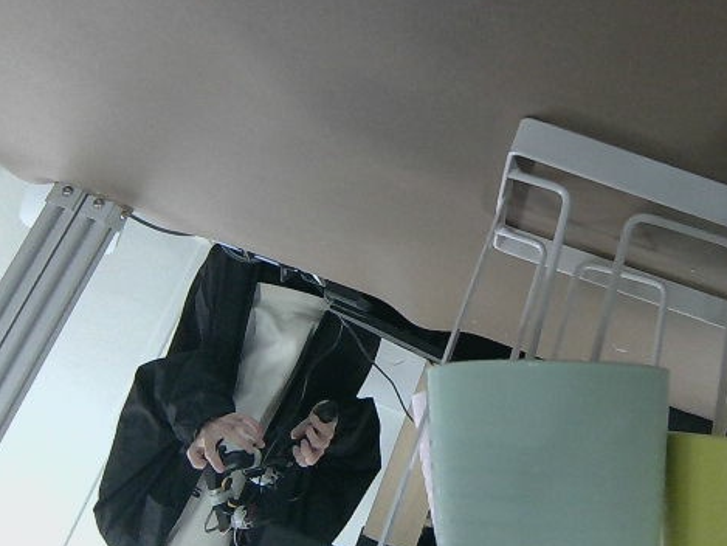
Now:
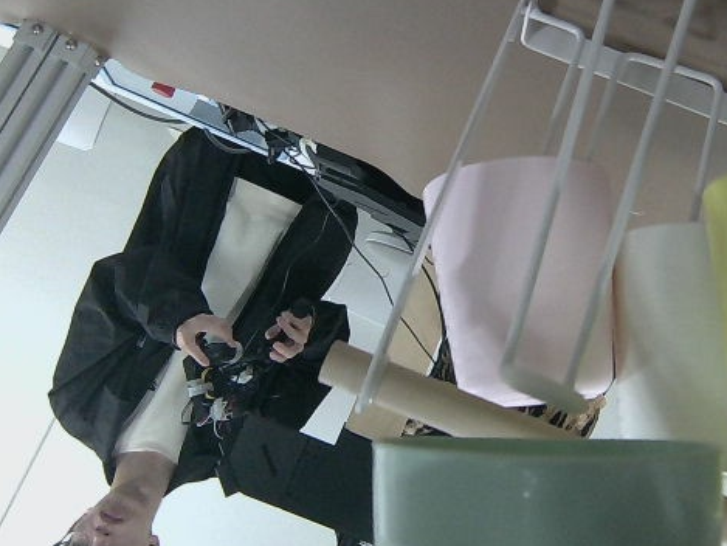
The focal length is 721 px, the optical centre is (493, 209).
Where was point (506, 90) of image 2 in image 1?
[489, 264]
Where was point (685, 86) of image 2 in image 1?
[635, 284]
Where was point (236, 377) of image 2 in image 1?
[256, 481]
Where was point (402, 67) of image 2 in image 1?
[396, 241]
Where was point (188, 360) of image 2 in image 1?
[207, 467]
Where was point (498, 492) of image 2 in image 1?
out of view
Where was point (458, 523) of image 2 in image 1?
out of view
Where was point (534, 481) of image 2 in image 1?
out of view
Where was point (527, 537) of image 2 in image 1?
out of view
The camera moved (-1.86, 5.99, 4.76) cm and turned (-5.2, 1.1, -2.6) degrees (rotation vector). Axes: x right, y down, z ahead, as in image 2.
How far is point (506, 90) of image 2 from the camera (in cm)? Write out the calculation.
Match in image 1: (489, 264)
Lens distortion: small
Without the rotation = (489, 264) rotated by (5.2, -1.1, 2.6) degrees = (474, 198)
Parallax in y = 198 - 90 = 108 px
Pixels from centre = 198 - 209 = -11 px
Depth = (focal length * move down - pixels from centre * move ahead) / parallax = (721 * 5.99 - (-11) * 4.76) / 108 = (4318.79 - (-52.36)) / 108 = 4371.15 / 108 = 40.5 cm
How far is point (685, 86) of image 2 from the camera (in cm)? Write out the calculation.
Match in image 1: (635, 284)
Lens distortion: small
Without the rotation = (635, 284) rotated by (5.2, -1.1, 2.6) degrees = (618, 224)
Parallax in y = 224 - 86 = 138 px
Pixels from centre = 224 - 209 = 15 px
Depth = (focal length * move down - pixels from centre * move ahead) / parallax = (721 * 5.99 - 15 * 4.76) / 138 = (4318.79 - 71.4) / 138 = 4247.39 / 138 = 30.8 cm
